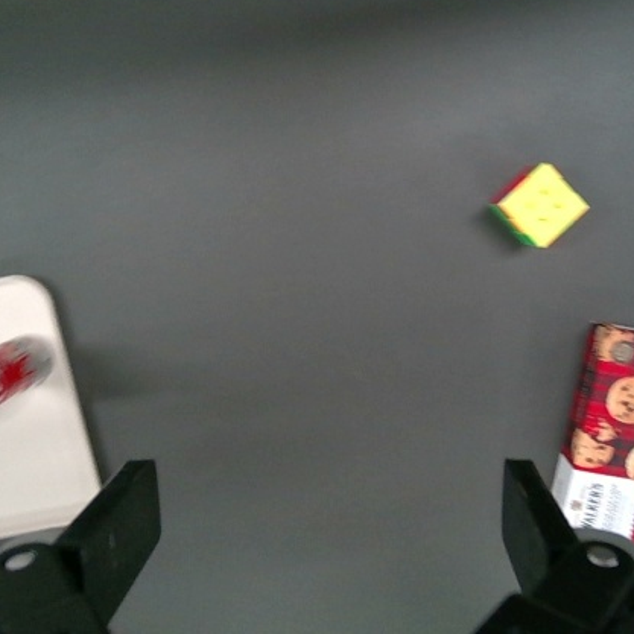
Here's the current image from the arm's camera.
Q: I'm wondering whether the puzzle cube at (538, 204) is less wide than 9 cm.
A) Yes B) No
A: A) Yes
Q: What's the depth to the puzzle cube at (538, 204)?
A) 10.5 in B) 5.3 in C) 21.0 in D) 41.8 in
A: C) 21.0 in
